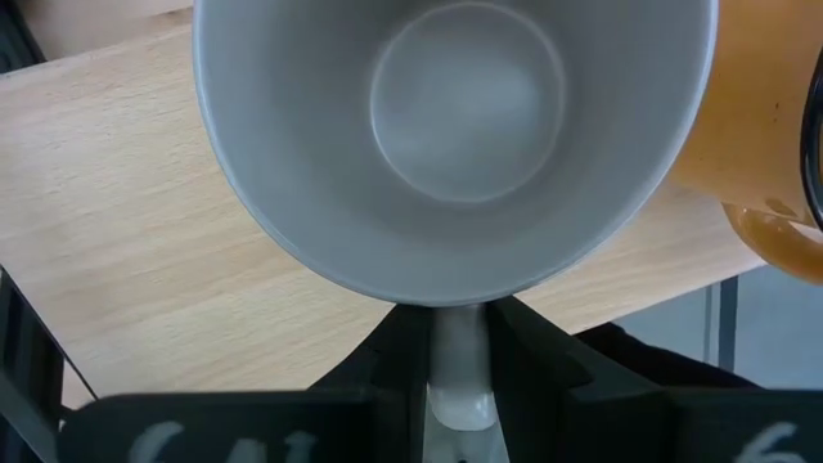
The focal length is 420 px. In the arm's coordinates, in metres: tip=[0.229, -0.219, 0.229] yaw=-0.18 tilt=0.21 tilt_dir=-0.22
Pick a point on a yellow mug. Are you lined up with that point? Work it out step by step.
Yellow mug: pixel (765, 143)
Where the gripper would land: (454, 308)
Error right in the image ≈ 0.099 m
Error up in the image ≈ 0.038 m
Image right, in the arm's axes = (cos(yaw), sin(yaw)) = (cos(-0.18), sin(-0.18)) = (0.984, -0.179)
Image up, in the arm's axes = (-sin(yaw), cos(yaw)) = (0.179, 0.984)
Move = error right · image right + error up · image up = 0.099 · (0.984, -0.179) + 0.038 · (0.179, 0.984) = (0.104, 0.020) m
New position = tip + move = (0.229, -0.219) + (0.104, 0.020) = (0.333, -0.199) m
Distance to move = √(0.104² + 0.020²) = 0.106 m
Lined up (within 0.02 m)? 0.106 ≥ 0.02, so no
